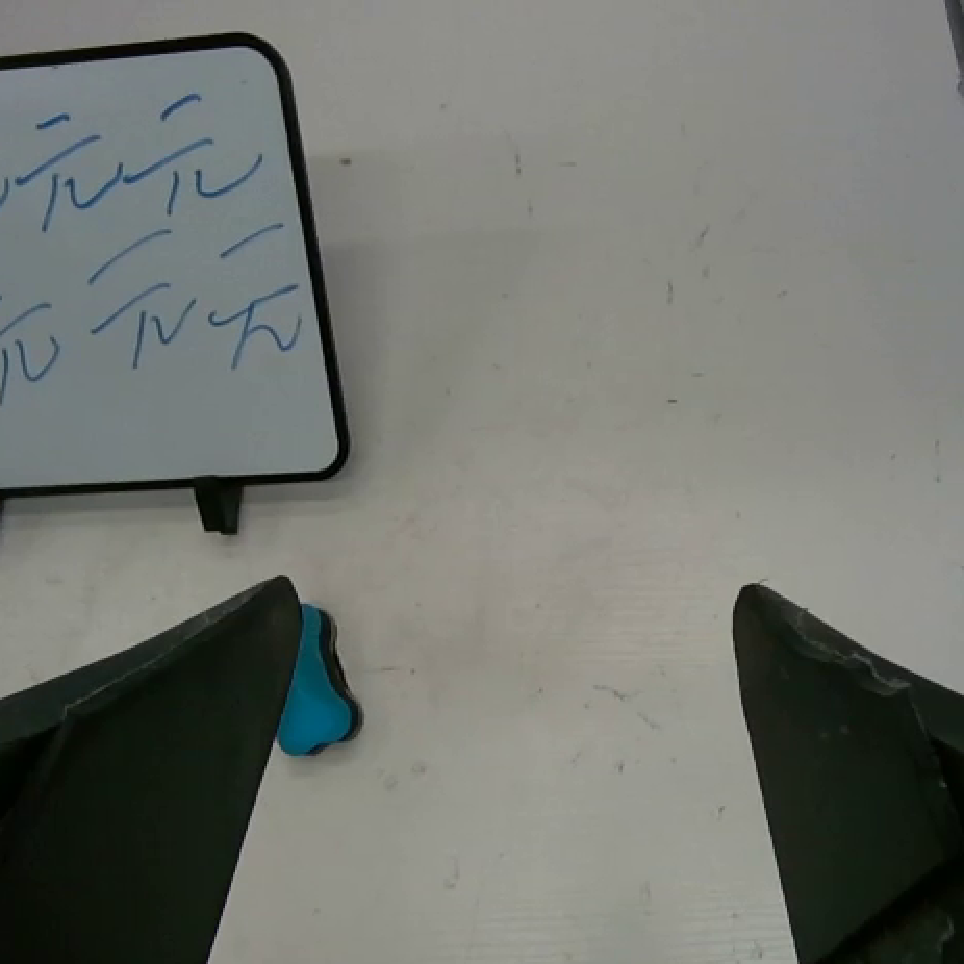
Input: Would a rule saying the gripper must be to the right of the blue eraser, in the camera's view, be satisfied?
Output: yes
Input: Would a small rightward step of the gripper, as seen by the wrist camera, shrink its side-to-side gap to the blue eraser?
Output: no
